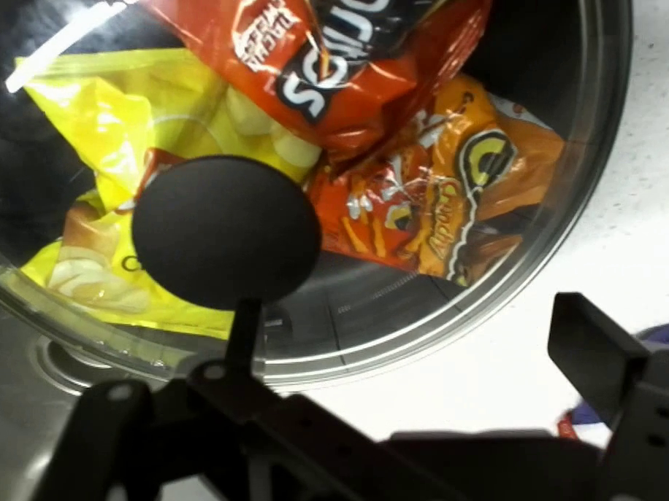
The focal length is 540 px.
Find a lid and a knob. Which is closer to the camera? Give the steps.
Lid: at (613, 95), depth ≈ 19.6 cm
Knob: at (226, 232), depth ≈ 16.3 cm
Compare the depths: 16.3 < 19.6
Closer to the camera: knob
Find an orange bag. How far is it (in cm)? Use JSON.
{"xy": [431, 190], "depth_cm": 21.7}
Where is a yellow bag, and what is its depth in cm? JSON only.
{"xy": [120, 146], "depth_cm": 21.0}
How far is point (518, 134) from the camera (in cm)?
20.3
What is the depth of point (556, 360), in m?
0.158
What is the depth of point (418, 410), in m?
0.399
